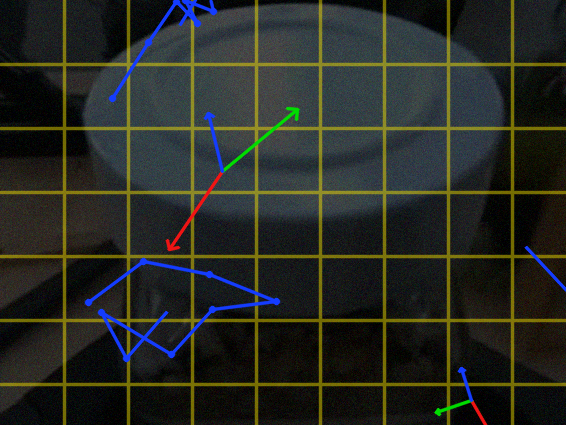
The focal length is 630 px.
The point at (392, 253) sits 62 mm from the camera.
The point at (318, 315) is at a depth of 64 mm.
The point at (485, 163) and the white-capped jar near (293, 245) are 21 mm apart.
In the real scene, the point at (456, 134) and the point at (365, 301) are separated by 19 mm, point to point.
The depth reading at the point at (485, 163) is 65 mm.
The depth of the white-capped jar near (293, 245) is 59 mm.
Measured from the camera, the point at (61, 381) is 75 mm away.
